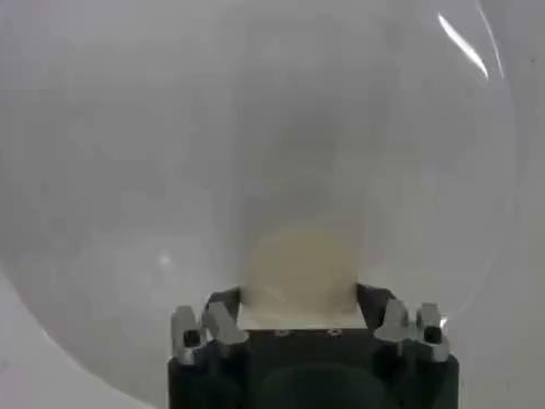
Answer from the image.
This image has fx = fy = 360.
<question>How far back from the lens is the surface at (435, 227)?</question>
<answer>9 inches</answer>
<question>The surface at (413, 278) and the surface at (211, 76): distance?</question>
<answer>7 inches</answer>
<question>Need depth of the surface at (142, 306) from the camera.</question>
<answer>8 inches</answer>
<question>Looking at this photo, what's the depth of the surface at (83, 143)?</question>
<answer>8 inches</answer>
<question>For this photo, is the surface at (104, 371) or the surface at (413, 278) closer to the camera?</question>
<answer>the surface at (104, 371)</answer>
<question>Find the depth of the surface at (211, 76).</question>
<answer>8 inches</answer>
